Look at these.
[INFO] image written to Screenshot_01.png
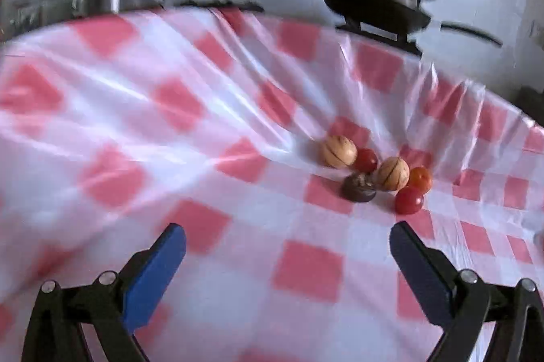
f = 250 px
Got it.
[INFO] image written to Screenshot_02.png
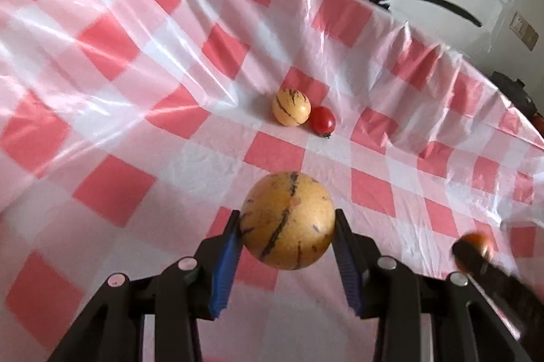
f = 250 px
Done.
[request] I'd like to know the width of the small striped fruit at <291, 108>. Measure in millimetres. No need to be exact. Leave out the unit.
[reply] 46
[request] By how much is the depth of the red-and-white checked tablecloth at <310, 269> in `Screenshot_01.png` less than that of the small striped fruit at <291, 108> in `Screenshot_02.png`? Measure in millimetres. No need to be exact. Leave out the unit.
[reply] 74
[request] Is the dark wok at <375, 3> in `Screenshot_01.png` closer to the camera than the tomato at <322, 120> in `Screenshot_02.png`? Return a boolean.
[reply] false
